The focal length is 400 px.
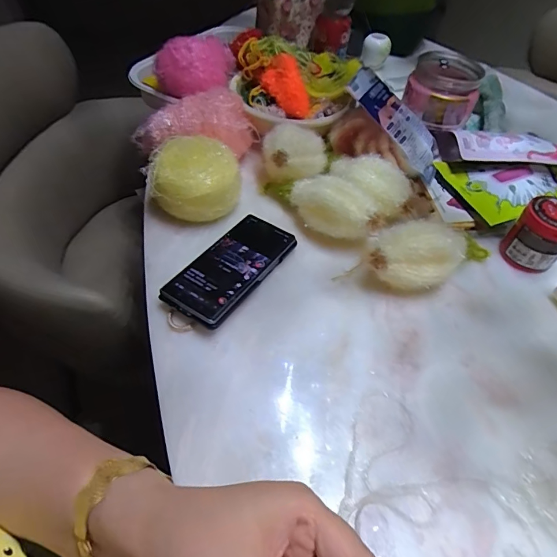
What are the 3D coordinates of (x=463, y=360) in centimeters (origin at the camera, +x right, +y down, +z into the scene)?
(19.2, 8.6, 42.0)

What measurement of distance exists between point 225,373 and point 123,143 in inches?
22.70

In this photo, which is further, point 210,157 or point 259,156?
point 259,156

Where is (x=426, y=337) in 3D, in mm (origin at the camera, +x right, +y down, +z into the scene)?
(159, 64, 437)

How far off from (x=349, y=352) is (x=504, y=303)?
20.4 cm

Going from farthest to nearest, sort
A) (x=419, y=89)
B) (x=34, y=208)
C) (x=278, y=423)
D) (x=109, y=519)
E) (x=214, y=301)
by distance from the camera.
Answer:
1. (x=34, y=208)
2. (x=419, y=89)
3. (x=214, y=301)
4. (x=278, y=423)
5. (x=109, y=519)

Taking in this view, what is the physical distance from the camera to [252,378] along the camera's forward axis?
1.291ft

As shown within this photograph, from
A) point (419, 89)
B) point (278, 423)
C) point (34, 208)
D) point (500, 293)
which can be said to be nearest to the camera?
point (278, 423)

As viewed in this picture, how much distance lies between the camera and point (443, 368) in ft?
1.357

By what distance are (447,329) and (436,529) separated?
19.8cm

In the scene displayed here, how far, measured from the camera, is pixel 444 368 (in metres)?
0.414

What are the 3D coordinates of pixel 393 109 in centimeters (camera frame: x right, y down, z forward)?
(15.9, -23.5, 56.2)

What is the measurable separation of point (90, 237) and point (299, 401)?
737 millimetres

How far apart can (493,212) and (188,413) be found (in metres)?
0.453

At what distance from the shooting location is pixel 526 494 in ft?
1.113

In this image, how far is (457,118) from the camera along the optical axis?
0.624m

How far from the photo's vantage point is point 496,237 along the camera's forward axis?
539mm

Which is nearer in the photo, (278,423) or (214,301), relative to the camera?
(278,423)

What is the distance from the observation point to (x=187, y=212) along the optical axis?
19.56 inches

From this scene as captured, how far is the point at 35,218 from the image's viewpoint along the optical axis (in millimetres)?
850

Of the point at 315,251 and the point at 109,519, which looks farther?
the point at 315,251

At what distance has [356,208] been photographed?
1.565ft

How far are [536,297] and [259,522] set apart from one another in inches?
17.41
